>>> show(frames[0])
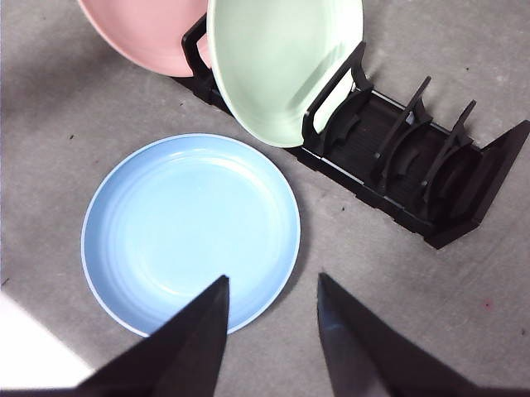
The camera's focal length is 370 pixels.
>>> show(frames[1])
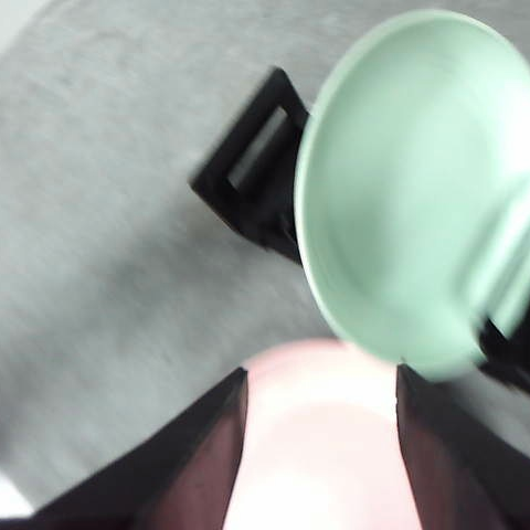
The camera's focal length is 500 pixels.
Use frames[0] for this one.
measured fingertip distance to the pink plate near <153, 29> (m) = 0.36
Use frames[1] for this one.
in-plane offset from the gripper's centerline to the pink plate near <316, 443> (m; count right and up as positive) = [+0.00, -0.17]
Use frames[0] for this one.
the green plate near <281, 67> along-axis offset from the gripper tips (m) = 0.29
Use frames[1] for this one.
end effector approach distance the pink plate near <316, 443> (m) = 0.17
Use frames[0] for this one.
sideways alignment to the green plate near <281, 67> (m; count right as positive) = +0.01
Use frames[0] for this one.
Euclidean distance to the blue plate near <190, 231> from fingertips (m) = 0.26
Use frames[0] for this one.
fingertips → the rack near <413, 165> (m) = 0.32
